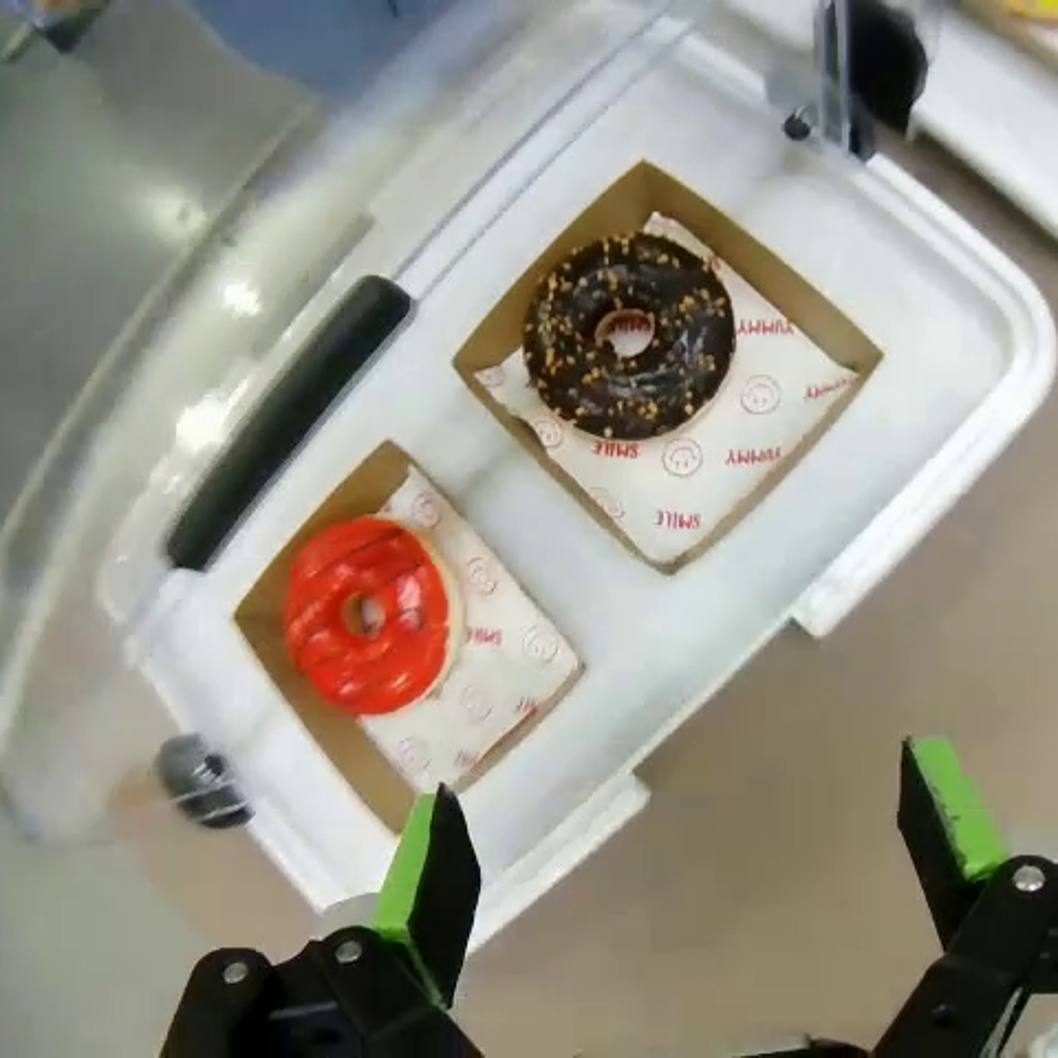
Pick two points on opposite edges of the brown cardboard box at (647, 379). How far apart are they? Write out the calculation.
Actual span ≈ 13.4 cm
Edges: (553, 474), (773, 254)
Span in the image = sqrt((773 - 553)^2 + (474 - 254)^2) = 311 px
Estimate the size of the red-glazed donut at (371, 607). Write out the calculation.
Actual span ≈ 9.0 cm
Edges: (319, 533), (418, 697)
Span in the image = sqrt((418 - 319)^2 + (697 - 533)^2) = 192 px
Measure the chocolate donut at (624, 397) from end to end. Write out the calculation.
Actual span ≈ 9.1 cm
Edges: (554, 411), (702, 263)
Span in the image = sqrt((702 - 554)^2 + (411 - 263)^2) = 209 px
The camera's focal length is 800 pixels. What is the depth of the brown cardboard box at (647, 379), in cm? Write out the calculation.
Depth = focal length * actual span / span in the image = 800 * 13.4 / 311 = 34.5 cm
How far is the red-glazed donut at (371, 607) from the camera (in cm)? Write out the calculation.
Depth = focal length * actual span / span in the image = 800 * 9.0 / 192 = 37.5 cm
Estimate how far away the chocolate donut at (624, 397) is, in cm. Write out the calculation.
Depth = focal length * actual span / span in the image = 800 * 9.1 / 209 = 34.8 cm
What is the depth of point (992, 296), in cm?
30.7
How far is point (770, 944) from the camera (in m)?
0.346
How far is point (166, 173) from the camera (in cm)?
154.0
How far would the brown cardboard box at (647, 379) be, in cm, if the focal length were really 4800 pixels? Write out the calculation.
Depth = focal length * actual span / span in the image = 4800 * 13.4 / 311 = 206.8 cm
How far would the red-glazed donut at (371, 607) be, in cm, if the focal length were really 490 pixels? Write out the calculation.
Depth = focal length * actual span / span in the image = 490 * 9.0 / 192 = 23.0 cm
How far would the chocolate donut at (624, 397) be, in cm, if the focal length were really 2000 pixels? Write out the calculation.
Depth = focal length * actual span / span in the image = 2000 * 9.1 / 209 = 87.1 cm
